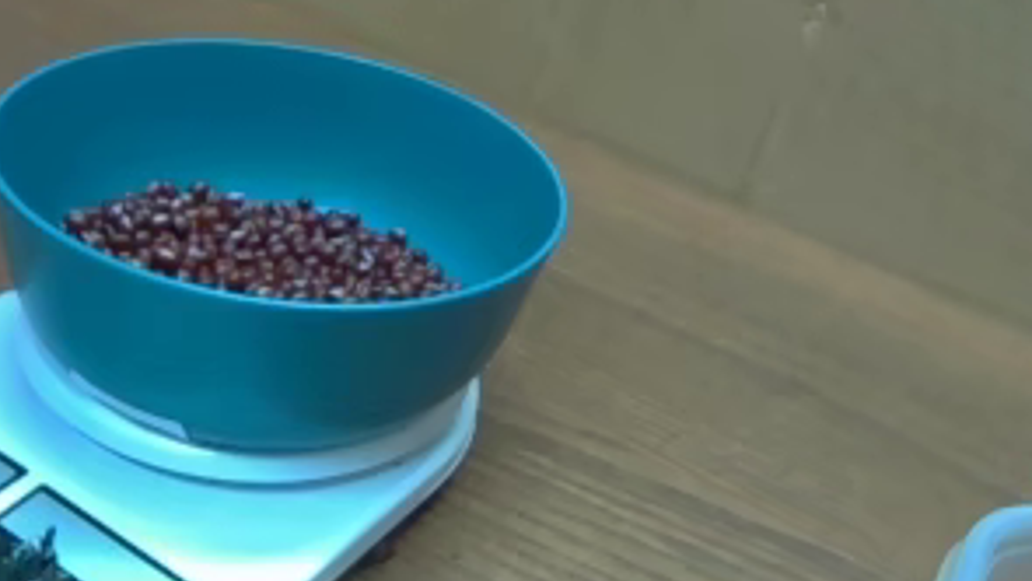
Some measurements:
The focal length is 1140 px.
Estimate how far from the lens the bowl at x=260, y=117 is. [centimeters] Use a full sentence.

The bowl at x=260, y=117 sits 41.0 cm from the camera.

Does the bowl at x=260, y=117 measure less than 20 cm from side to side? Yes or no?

yes

